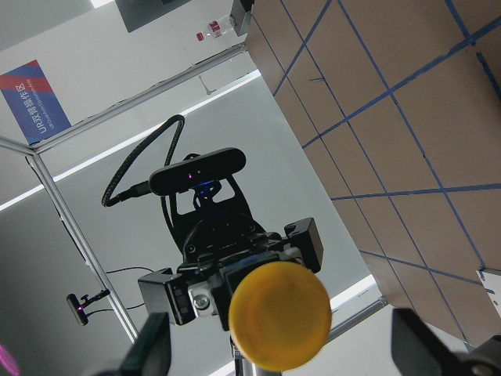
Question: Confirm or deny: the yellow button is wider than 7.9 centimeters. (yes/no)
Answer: no

